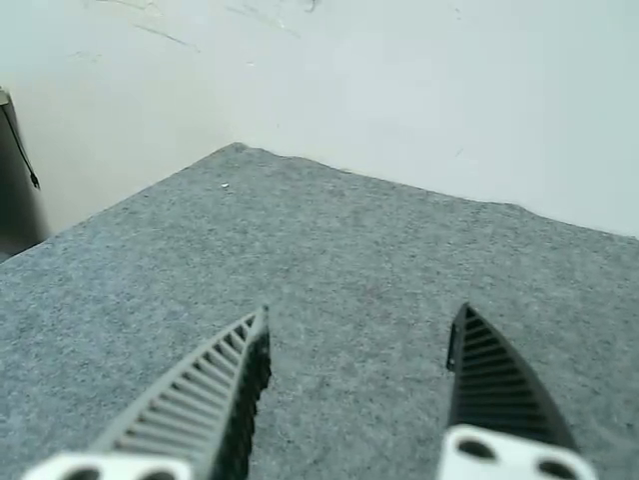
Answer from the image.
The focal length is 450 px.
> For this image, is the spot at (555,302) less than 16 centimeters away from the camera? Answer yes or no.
No.
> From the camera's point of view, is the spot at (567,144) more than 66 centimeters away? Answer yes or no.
No.
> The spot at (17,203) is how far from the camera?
98.3 centimeters.
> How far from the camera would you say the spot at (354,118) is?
48.4 centimeters.
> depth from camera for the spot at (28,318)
33.6 centimeters.
